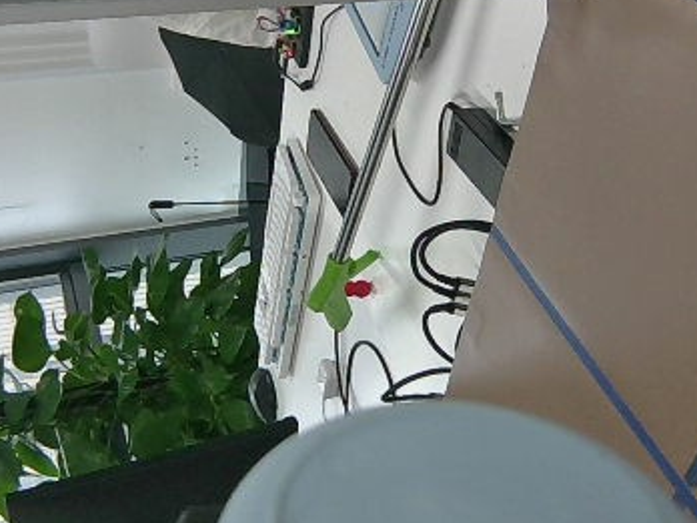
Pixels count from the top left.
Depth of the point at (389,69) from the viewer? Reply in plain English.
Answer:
The distance between the lens and the point at (389,69) is 91.9 cm.
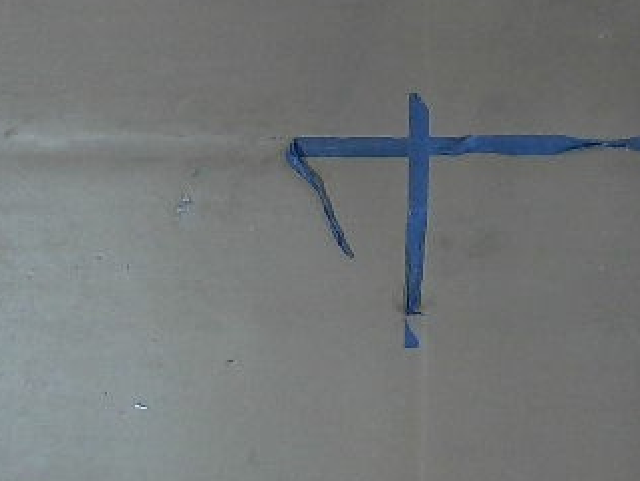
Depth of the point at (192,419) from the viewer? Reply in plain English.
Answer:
The distance between the lens and the point at (192,419) is 48.2 cm.
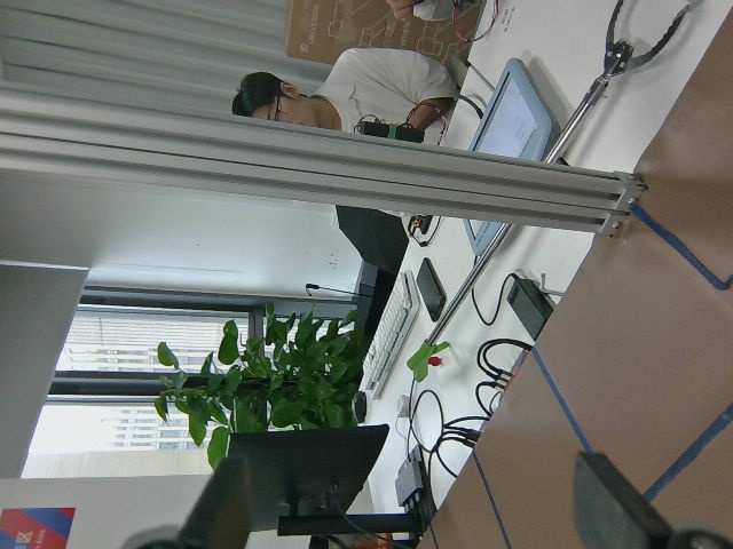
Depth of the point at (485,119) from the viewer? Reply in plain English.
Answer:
The distance between the lens and the point at (485,119) is 98.6 cm.
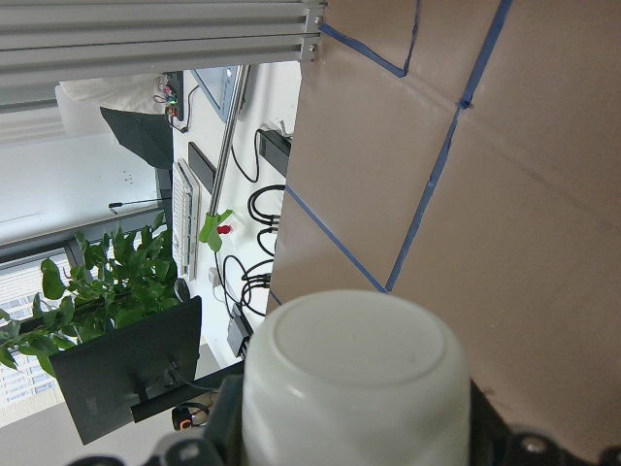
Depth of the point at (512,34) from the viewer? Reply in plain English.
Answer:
The distance between the lens and the point at (512,34) is 34.1 cm.
